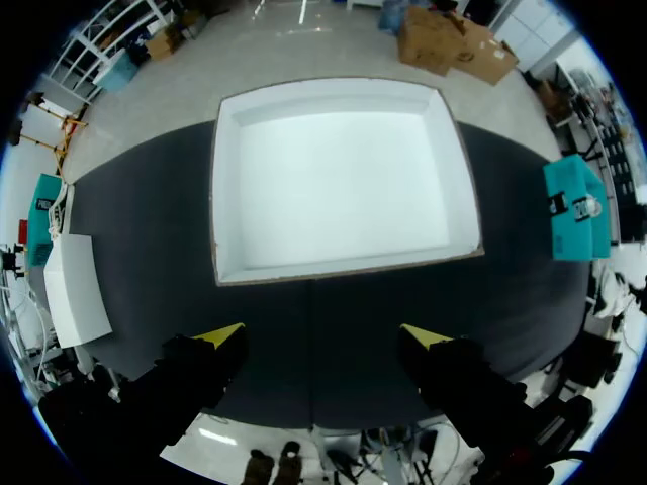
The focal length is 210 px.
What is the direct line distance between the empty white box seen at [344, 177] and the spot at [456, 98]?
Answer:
Approximately 26.9 in
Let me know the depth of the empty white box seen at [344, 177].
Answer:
Approximately 13.8 in
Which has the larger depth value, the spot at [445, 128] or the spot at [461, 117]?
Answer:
The spot at [461, 117]
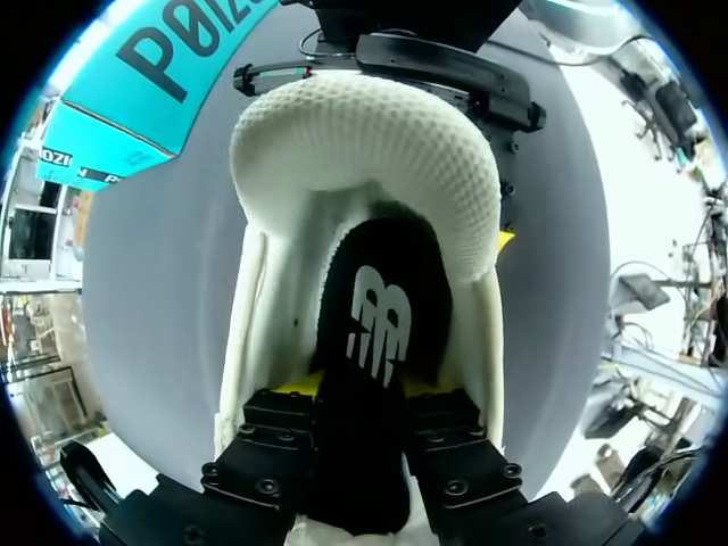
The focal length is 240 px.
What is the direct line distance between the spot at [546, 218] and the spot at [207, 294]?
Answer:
Approximately 9.7 in
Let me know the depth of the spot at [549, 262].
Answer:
Approximately 5.0 in
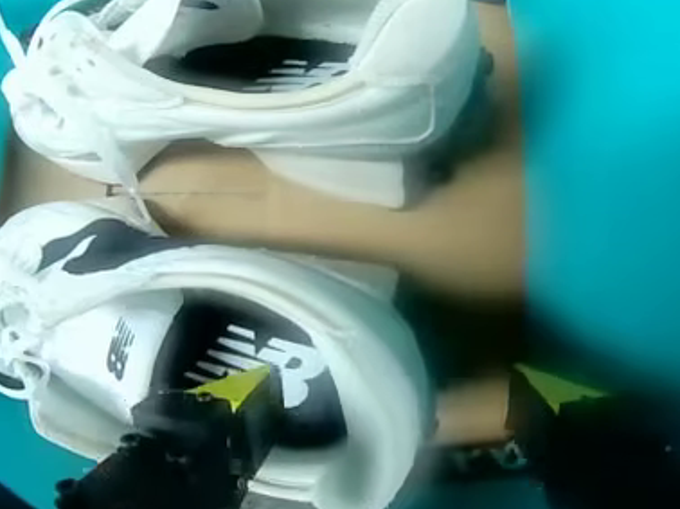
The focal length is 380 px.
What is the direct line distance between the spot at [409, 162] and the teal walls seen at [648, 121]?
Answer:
Approximately 4.1 in
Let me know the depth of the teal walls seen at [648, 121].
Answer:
Approximately 3.1 in
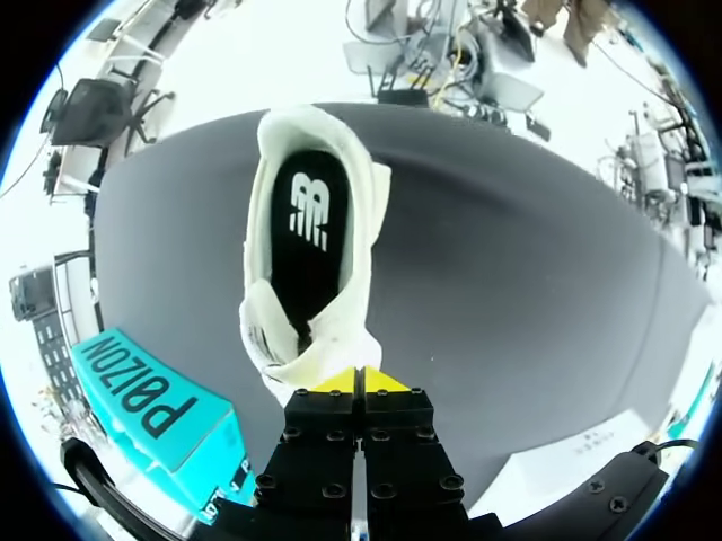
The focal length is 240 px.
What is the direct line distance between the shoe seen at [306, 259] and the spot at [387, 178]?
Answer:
Approximately 4.0 in
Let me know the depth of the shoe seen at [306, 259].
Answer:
Approximately 7.3 in
